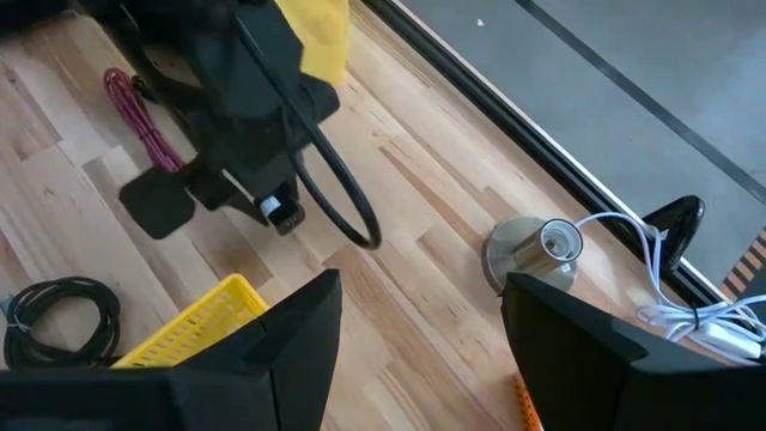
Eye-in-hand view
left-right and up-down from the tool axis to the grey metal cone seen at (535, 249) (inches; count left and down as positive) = [-5, 4]
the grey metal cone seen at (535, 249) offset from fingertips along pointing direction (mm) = 239
